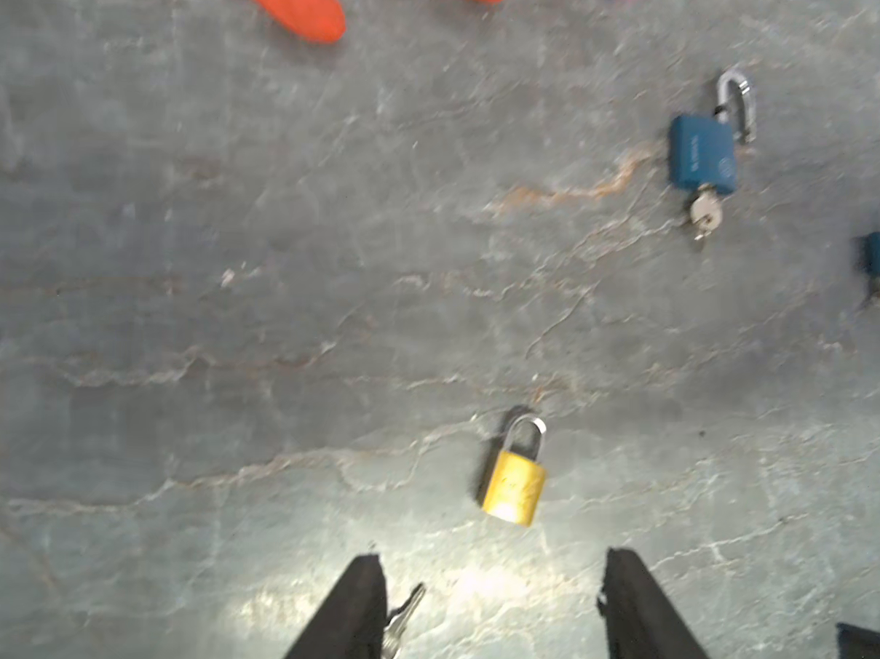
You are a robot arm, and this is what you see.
Suppose the padlock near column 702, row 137 gets flicked horizontally so it crosses the whole picture before leaving. Does it go left or right? Format: JSON -> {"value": "left"}
If x increases rightward in the image, is the image x of the padlock minus the image x of the brass lock negative or positive? Format: JSON -> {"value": "positive"}
